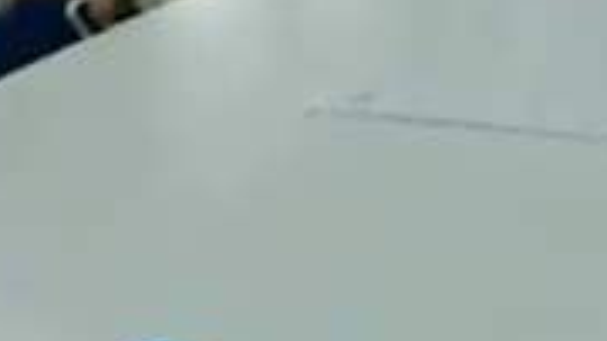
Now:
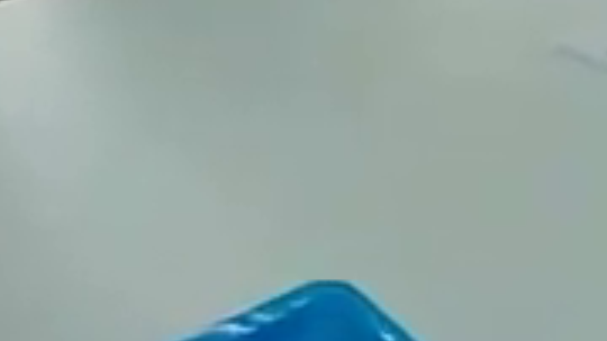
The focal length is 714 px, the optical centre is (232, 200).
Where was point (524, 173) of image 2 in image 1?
[302, 225]
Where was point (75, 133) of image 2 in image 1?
out of view
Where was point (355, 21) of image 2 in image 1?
[118, 137]
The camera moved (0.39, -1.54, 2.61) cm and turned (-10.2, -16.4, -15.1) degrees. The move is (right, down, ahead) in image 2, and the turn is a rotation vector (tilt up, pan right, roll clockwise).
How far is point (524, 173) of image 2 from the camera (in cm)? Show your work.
Same point in image 1: (302, 225)
Lens distortion: too large to triangulate
Depth by eye ≈ 31.8 cm
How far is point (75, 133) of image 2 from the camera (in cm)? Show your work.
Same point in image 1: out of view, so can't triangulate
Depth by eye ≈ 39.9 cm
